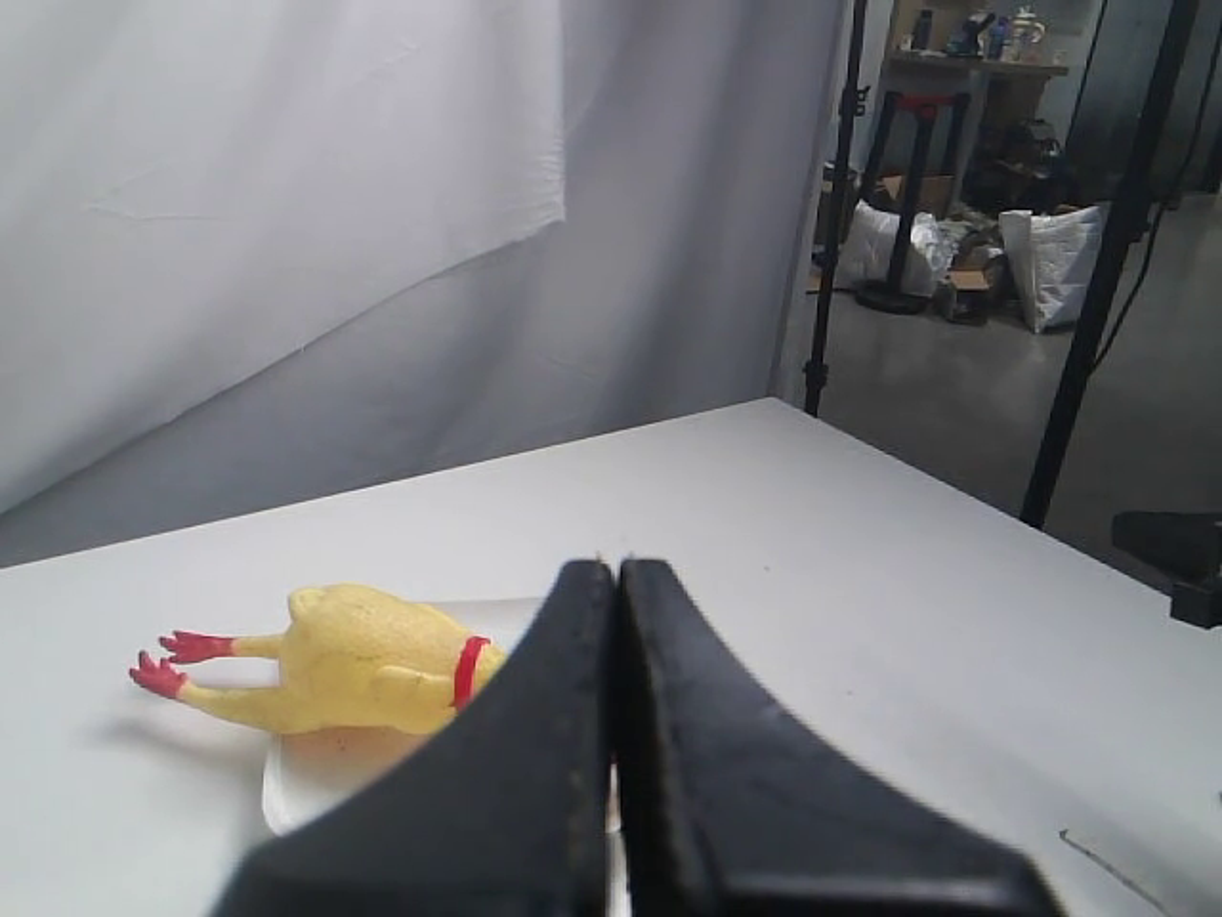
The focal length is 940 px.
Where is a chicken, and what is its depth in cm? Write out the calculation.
Pixel: (371, 658)
Edge pixels: (317, 729), (318, 589)
Size in the image = sqrt((318 - 317)**2 + (729 - 589)**2) = 140 px
Physical size ~ 8.1 cm
Distance = focal length * physical size / size in the image = 940 * 8.1 / 140 = 54.4 cm
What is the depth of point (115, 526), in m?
1.009
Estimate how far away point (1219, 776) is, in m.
0.634
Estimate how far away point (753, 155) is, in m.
1.323
